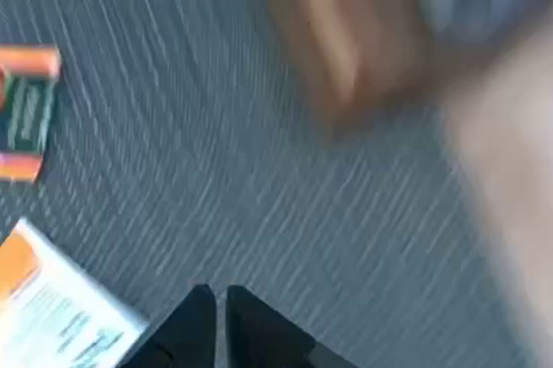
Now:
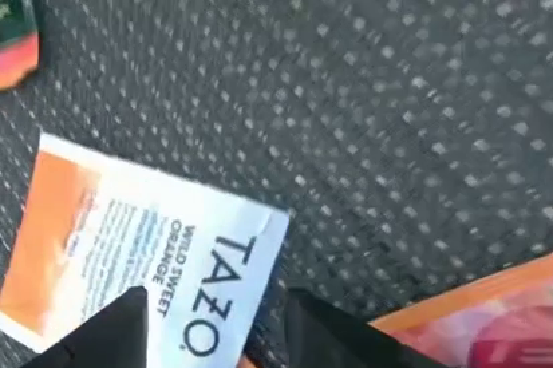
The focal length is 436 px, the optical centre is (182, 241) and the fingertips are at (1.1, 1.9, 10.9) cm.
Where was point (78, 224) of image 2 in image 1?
[23, 285]
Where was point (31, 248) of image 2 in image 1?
out of view
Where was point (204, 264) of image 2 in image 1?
[89, 338]
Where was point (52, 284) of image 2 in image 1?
out of view
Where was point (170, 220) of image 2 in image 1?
[78, 309]
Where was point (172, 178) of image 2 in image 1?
[88, 284]
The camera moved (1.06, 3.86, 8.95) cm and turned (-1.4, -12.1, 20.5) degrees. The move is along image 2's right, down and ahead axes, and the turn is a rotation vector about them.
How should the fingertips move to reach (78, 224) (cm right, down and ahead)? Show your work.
Match in image 1: (23, 285)
Lens distortion: small
Corrected for the turn = (23, 285) rotated by (1.4, 12.1, -20.5) degrees = (142, 307)
Parallax in y = 307 - 224 = 83 px
Pixels from centre = 307 - 241 = 66 px
Depth = (focal length * move down - pixels from centre * move ahead) / parallax = (436 * 3.86 - 66 * 8.95) / 83 = (1682.96 - 590.7) / 83 = 1092.26 / 83 = 13.2 cm
Right of the camera = (x - centre x) * depth / focal length = (78 - 182) * 13.2 / 436 = -3.1 cm
Down from the camera = (y - centre y) * depth / focal length = (224 - 241) * 13.2 / 436 = -0.5 cm
From the fingertips = (right, down, depth) - fingertips = (-3.1, -0.5, 13.2) - (1.1, 1.9, 10.9) = (-4.2, -2.4, 2.3) cm
Between the fingers? no
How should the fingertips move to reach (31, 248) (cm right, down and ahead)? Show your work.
Match in image 1: out of view, so can't triangulate
Estimated depth ~ 13.7 cm
Right of the camera = (x - centre x) * depth / focal length = (31 - 182) * 13.7 / 436 = -4.7 cm
Down from the camera = (y - centre y) * depth / focal length = (248 - 241) * 13.7 / 436 = 0.2 cm
From the fingertips = (right, down, depth) - fingertips = (-4.7, 0.2, 13.7) - (1.1, 1.9, 10.9) = (-5.8, -1.7, 2.8) cm
Between the fingers? no
